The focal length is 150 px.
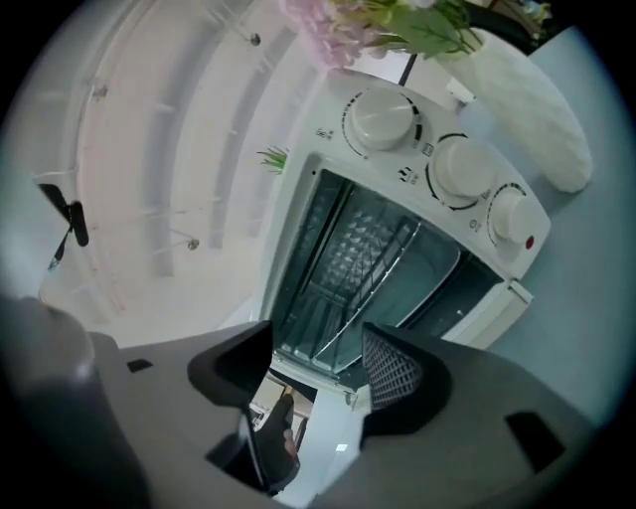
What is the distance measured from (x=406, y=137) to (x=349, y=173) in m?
0.046

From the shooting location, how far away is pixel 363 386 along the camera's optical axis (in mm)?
230

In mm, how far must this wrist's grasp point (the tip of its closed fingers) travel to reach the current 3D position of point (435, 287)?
136

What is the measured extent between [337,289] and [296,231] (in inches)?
13.52

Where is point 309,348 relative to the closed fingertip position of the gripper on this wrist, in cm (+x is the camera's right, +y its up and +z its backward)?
(-1.4, -15.1, -17.9)

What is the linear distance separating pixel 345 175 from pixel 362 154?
0.78 inches

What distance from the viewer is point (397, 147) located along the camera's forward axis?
0.078 metres

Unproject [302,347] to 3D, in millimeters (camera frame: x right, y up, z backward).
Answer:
(-35, -200, -282)

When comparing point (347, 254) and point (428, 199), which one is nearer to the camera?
point (428, 199)

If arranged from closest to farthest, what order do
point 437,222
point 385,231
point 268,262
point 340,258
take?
point 437,222 → point 268,262 → point 385,231 → point 340,258

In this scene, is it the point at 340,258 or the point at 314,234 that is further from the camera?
the point at 340,258

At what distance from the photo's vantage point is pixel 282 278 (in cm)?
16.1

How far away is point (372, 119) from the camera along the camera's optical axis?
7.1 centimetres

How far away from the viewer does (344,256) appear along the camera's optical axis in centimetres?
39.3

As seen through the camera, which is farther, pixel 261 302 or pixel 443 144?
pixel 261 302

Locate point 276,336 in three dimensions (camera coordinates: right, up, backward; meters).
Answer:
(-0.088, -0.173, -0.278)

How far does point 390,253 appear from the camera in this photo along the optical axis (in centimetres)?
33.9

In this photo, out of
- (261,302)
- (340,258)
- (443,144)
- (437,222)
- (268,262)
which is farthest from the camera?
(340,258)

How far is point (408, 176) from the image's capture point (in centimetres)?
8.5

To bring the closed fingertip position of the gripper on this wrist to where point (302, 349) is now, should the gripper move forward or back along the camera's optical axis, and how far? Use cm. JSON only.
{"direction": "forward", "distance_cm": 17.2}

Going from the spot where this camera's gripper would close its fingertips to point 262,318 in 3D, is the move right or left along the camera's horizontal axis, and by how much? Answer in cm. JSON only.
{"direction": "left", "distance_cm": 7.1}

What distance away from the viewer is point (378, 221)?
1.089ft

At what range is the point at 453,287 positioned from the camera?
6.35 inches

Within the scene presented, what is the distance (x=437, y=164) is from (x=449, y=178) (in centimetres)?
1.2

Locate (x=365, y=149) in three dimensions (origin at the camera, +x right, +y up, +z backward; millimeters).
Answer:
(30, 68, -85)

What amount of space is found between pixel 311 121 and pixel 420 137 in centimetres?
7.5

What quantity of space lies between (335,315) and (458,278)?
1.012 feet
